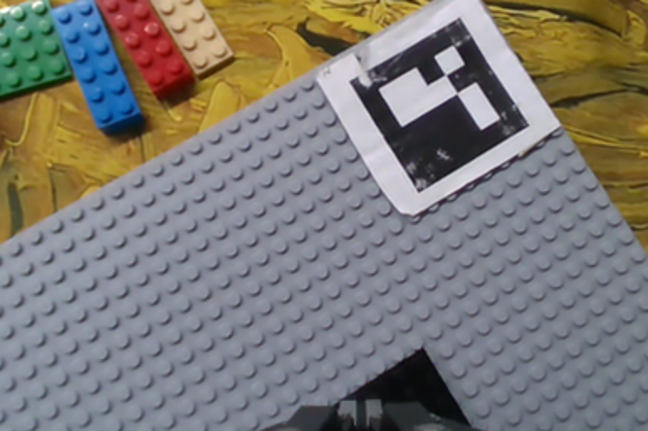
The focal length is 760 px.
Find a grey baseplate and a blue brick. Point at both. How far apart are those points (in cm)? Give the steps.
Grey baseplate: pixel (217, 295), depth ≈ 26.9 cm
Blue brick: pixel (78, 20), depth ≈ 27.3 cm
Offset in the image plane ≈ 11.0 cm
Depth offset = 27.3 − 26.9 = 0.4 cm
Total distance = √(offset in the image plane² + depth offset²) = √(11.0² + 0.4²) = 11.0 cm
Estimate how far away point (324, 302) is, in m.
0.27
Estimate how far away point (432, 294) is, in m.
0.27
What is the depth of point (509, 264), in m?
0.28
